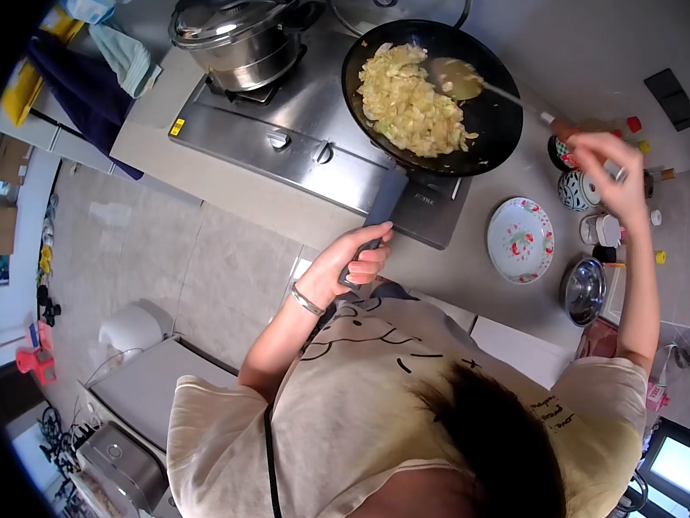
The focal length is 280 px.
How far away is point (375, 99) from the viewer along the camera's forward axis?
0.425 metres

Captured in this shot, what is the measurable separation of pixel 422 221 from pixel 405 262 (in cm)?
8.9

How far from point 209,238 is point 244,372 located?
4.077 ft

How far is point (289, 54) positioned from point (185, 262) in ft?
4.367

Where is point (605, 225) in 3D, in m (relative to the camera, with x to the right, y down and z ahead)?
(0.645, -0.088, 0.451)

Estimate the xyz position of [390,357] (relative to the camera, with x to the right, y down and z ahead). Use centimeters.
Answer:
(4.3, 9.7, 25.4)

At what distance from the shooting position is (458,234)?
0.539m

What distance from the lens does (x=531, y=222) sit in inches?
21.02

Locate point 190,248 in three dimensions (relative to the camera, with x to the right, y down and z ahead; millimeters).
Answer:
(-898, -59, 1397)

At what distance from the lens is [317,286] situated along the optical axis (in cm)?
34.7

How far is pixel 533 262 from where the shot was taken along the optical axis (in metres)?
0.536

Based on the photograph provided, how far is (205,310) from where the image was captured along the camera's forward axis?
1.415m

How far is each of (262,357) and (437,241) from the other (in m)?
0.392

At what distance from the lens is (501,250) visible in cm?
52.7

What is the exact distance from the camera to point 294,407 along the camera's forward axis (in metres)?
0.215

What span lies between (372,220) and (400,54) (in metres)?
0.358

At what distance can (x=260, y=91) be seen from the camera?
1.703ft
